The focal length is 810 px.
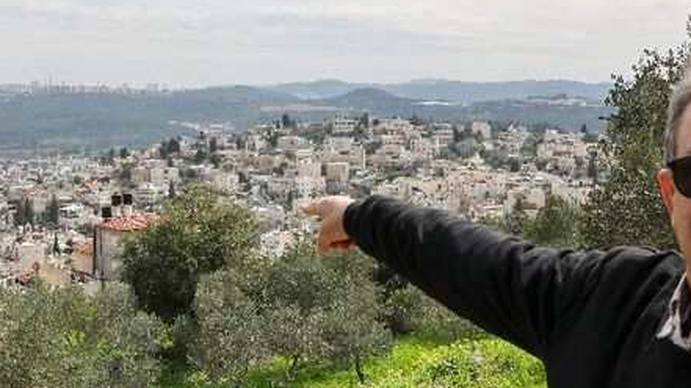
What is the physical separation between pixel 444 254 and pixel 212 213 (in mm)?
26881

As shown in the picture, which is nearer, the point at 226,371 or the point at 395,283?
the point at 226,371

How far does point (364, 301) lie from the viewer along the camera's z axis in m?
21.2

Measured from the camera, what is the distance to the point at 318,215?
2590mm

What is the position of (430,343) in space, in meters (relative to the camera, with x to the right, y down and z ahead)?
(2.37, 4.26, 23.11)

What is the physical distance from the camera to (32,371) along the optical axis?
42.7 feet

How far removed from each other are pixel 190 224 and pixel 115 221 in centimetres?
2066

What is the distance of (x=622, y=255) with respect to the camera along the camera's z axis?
1.98 metres

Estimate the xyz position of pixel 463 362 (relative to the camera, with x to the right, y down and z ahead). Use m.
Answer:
(1.83, 2.66, 12.85)

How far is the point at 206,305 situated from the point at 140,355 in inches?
95.7

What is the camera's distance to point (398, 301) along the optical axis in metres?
25.7

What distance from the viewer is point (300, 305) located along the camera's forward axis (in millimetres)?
22149

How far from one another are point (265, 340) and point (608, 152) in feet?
30.2

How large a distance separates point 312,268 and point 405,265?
68.7 feet

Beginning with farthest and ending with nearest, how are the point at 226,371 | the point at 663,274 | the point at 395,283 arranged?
1. the point at 395,283
2. the point at 226,371
3. the point at 663,274

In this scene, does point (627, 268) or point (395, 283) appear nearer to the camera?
point (627, 268)

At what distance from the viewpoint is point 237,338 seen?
57.7ft

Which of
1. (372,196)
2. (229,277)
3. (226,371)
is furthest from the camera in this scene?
(229,277)

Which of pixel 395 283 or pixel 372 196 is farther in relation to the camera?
pixel 395 283

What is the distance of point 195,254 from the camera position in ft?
91.2

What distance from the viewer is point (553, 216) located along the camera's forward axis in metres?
35.0

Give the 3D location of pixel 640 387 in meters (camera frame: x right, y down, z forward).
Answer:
(0.57, 0.38, 1.62)

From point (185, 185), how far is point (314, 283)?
9032 mm
